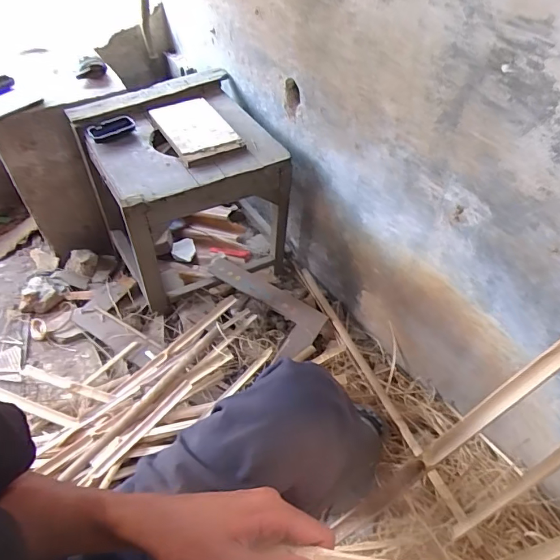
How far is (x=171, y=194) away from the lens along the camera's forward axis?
38.89 inches

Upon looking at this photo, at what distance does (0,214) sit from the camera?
1494mm

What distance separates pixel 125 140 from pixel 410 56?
71.7 centimetres

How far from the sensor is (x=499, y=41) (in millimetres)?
612

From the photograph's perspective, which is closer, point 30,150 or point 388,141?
point 388,141

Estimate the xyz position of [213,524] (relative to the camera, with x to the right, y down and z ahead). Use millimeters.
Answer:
(-47, 173, 317)

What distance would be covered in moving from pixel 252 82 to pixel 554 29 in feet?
2.669

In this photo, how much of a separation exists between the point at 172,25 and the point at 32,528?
156.3 cm

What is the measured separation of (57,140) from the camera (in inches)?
46.19

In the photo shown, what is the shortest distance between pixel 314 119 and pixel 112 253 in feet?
2.561

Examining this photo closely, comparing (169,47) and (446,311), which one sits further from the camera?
(169,47)

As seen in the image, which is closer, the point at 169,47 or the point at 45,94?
the point at 45,94

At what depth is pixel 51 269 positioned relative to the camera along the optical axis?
138.2cm

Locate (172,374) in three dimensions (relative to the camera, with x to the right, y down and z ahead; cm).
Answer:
(-25.8, 22.5, 107.2)

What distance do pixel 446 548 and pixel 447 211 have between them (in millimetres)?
638

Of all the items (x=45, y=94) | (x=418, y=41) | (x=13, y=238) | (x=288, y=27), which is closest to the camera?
(x=418, y=41)

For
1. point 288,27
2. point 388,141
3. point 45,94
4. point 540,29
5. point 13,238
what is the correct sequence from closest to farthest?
point 540,29
point 388,141
point 288,27
point 45,94
point 13,238

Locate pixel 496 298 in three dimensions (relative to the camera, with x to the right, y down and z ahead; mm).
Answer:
(394, 33, 815)

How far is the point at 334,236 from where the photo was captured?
119.7 centimetres

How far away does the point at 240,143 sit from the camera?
1.109 m

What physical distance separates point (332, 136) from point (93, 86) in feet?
2.290

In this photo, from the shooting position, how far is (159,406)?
995 mm

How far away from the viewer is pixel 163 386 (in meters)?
1.040
